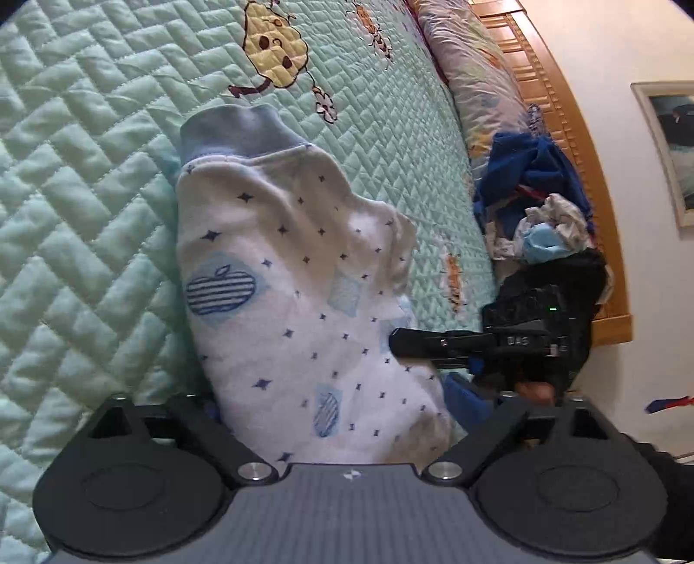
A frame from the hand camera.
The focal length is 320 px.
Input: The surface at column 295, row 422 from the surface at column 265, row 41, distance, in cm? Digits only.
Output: 24.0
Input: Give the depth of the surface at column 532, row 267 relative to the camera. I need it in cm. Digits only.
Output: 65.7
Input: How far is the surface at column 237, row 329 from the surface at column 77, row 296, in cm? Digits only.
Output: 5.9
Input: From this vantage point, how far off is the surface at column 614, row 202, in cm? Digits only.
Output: 104.8
